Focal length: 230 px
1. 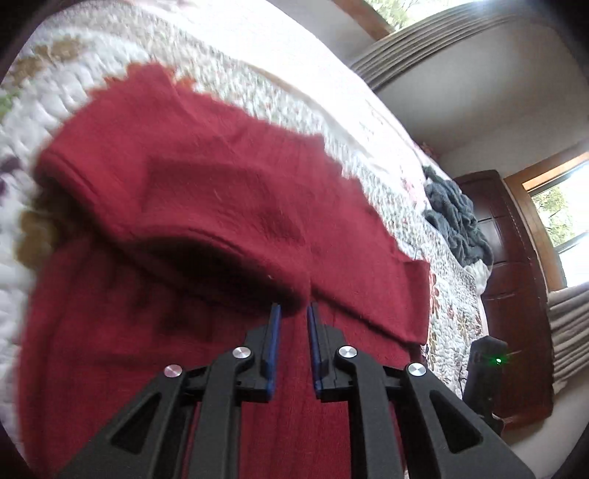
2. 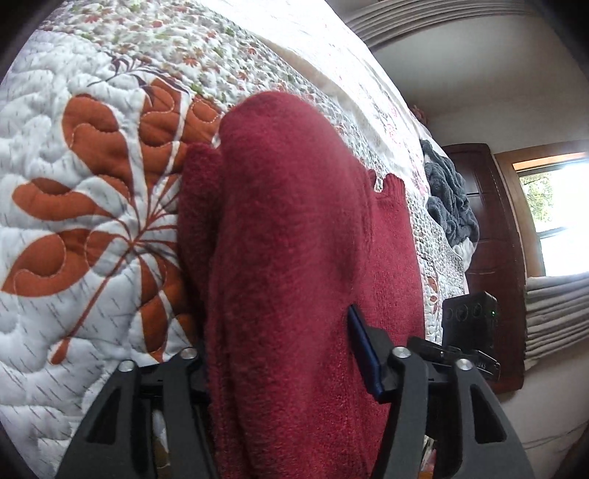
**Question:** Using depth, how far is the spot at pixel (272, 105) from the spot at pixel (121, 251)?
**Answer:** approximately 8.3 centimeters

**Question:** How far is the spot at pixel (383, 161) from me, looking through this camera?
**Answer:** approximately 42.5 centimeters

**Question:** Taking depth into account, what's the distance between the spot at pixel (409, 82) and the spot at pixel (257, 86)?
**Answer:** approximately 183.9 centimeters

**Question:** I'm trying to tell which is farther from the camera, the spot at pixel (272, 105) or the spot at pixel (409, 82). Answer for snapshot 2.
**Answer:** the spot at pixel (409, 82)

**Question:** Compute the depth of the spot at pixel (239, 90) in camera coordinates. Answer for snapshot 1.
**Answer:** approximately 27.2 centimeters

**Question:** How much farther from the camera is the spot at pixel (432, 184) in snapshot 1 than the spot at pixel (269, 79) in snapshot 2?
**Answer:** 69.9 centimeters

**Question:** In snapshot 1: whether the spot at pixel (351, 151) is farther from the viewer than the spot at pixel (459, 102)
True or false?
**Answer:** false

